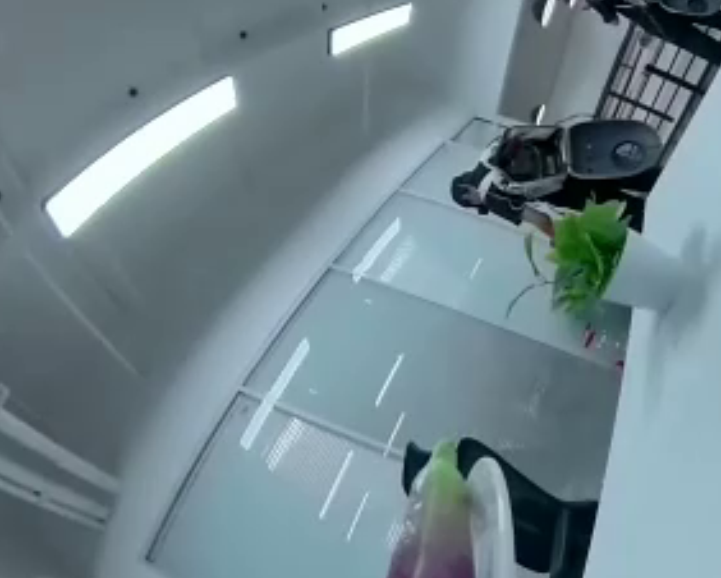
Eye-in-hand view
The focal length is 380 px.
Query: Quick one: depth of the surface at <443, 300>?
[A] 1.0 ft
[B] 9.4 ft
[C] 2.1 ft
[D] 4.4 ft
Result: B
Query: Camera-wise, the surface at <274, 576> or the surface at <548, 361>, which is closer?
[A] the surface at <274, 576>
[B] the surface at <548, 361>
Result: A
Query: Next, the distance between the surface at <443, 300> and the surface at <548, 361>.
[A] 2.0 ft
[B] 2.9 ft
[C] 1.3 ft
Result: B
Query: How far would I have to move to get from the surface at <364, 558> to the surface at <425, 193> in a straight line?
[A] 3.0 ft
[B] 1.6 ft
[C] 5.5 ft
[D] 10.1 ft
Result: D
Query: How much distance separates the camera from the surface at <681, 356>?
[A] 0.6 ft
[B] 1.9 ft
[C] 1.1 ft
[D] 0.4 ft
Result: C
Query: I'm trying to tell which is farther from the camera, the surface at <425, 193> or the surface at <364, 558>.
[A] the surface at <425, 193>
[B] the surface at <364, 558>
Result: A
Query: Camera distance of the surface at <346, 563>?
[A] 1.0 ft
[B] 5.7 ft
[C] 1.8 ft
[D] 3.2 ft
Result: B
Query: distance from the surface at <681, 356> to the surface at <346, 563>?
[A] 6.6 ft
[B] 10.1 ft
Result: A
